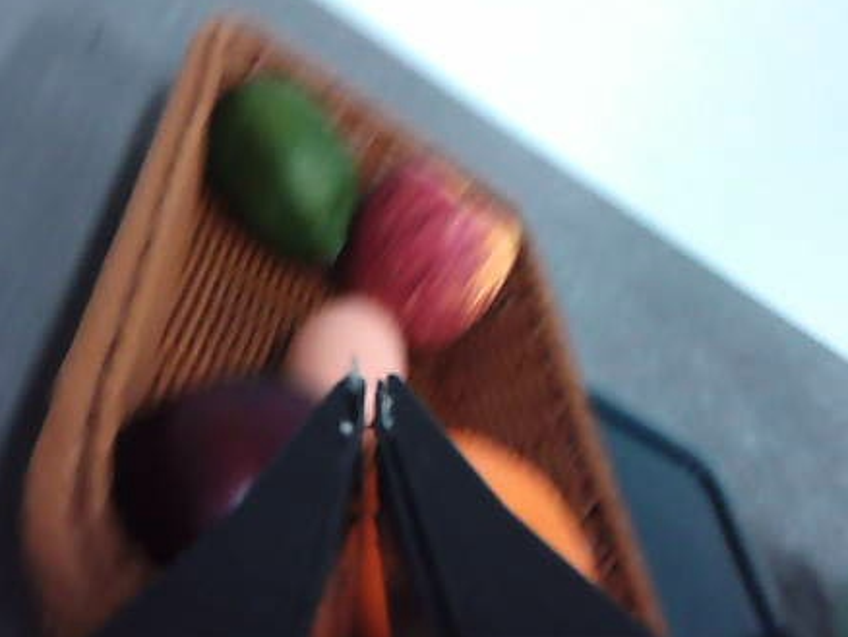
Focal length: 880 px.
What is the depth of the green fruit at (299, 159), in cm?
37.9
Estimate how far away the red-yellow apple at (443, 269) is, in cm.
37.2
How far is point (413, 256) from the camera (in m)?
0.36
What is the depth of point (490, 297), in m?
0.38
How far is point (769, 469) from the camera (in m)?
0.60
